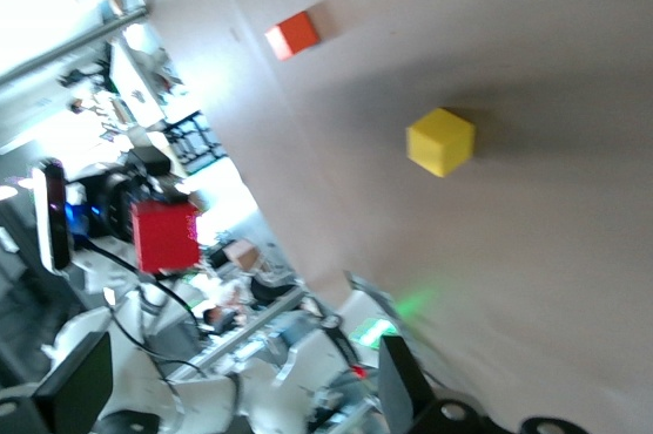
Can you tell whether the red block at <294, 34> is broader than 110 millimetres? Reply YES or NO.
NO

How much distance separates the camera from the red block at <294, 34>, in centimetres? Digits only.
65.3

